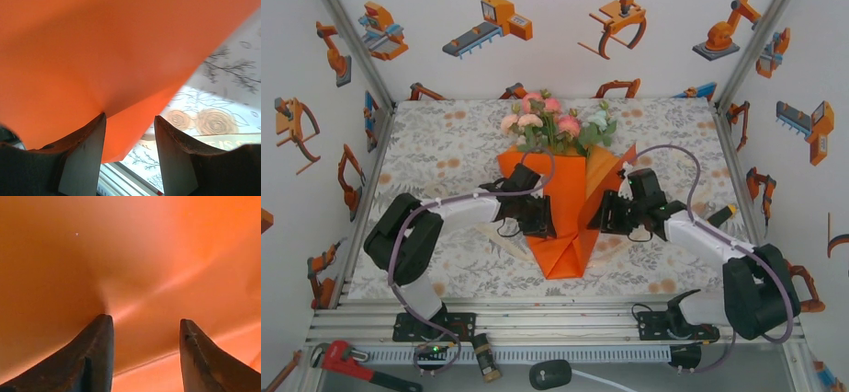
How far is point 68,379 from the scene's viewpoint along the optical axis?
8.3cm

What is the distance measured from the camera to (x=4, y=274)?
120 mm

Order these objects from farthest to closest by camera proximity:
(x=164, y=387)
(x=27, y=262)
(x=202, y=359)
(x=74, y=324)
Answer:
(x=164, y=387)
(x=74, y=324)
(x=27, y=262)
(x=202, y=359)

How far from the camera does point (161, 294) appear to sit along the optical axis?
0.156 metres

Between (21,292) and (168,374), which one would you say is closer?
(21,292)

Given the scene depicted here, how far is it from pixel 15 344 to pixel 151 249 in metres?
0.064

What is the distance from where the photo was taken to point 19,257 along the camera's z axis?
11.9 centimetres

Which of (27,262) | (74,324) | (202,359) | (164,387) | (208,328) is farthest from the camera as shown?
(164,387)

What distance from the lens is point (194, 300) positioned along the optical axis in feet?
0.551

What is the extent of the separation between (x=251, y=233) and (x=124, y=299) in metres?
0.062

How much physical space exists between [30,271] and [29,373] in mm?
44

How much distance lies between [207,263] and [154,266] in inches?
1.05

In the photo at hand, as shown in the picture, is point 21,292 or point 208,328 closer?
point 21,292

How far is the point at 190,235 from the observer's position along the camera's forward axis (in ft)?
0.465

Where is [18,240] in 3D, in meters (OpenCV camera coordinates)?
(-0.035, -0.017, 0.115)

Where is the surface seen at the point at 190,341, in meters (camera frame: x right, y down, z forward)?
(0.019, 0.015, 0.114)

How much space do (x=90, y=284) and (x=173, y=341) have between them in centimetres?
6.3

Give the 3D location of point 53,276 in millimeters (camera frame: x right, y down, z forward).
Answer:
(-27, -6, 128)

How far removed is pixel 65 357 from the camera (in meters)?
0.100

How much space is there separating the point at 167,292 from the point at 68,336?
4.6 cm

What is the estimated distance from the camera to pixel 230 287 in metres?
0.173

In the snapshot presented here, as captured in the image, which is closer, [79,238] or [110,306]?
[79,238]

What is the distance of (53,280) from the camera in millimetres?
129
